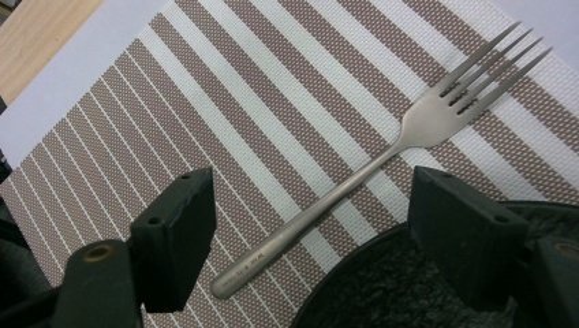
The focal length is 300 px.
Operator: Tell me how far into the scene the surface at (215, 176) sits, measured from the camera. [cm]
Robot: 17
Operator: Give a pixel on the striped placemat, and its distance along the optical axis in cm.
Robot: (226, 103), 18 cm
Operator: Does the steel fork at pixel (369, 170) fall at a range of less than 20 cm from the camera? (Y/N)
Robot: Y.
